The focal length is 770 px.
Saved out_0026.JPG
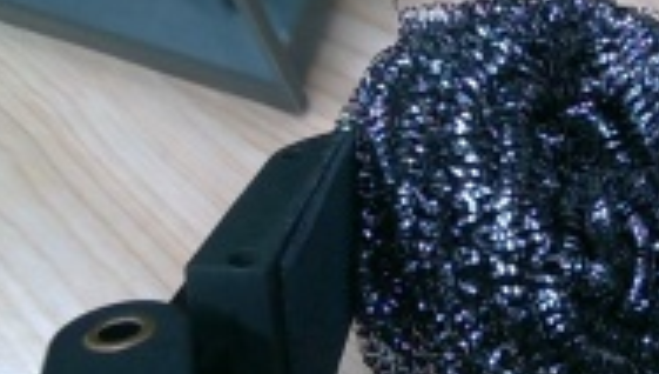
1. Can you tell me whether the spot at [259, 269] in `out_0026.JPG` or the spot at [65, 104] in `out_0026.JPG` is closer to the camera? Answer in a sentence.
It looks like the spot at [259, 269] in `out_0026.JPG` is nearer.
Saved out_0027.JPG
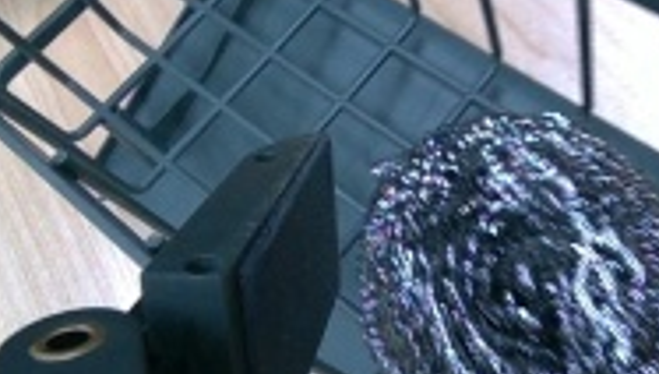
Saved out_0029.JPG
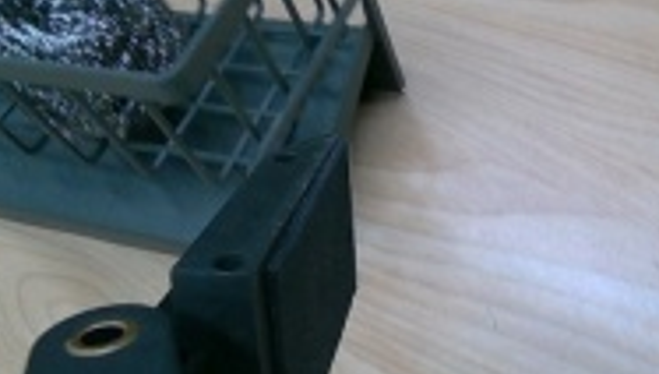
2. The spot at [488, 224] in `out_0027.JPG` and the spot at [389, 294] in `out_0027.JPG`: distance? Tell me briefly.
Just about 21 millimeters.
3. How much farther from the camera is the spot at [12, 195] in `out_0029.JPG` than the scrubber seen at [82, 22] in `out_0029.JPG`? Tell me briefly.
About 80 millimeters.
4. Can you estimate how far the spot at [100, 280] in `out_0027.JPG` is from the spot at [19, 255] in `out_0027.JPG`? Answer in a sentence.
I get 32 millimeters.
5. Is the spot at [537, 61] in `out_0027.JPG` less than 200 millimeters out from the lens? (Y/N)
N
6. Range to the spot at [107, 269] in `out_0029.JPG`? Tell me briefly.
Roughly 316 millimeters.
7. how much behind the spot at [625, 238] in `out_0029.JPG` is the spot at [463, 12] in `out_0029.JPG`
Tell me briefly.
By about 90 millimeters.
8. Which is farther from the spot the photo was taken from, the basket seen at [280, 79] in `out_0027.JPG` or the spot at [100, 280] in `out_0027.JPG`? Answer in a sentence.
The spot at [100, 280] in `out_0027.JPG` is deeper.
